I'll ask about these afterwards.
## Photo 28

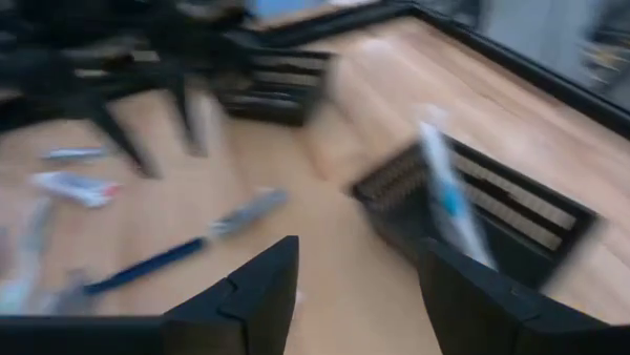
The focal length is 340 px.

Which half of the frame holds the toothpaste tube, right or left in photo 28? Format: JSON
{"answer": "left"}
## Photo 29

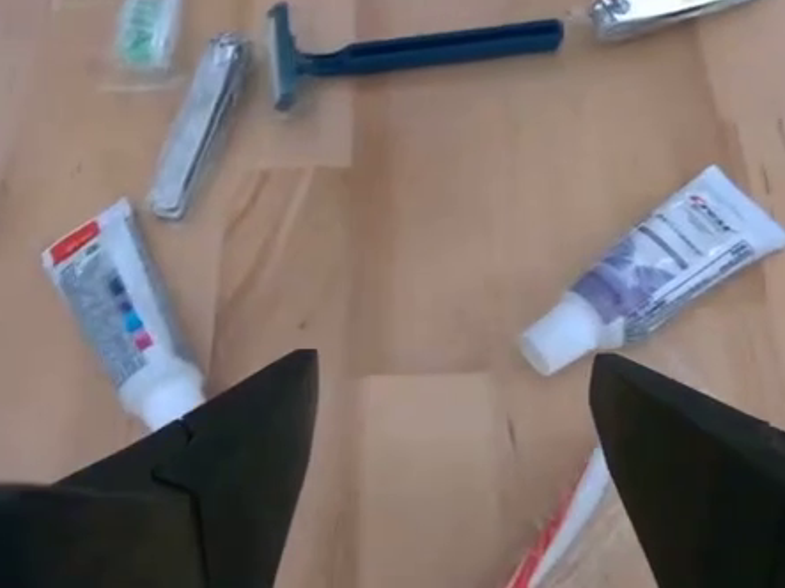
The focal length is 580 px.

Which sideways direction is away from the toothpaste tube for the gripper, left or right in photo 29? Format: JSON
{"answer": "left"}
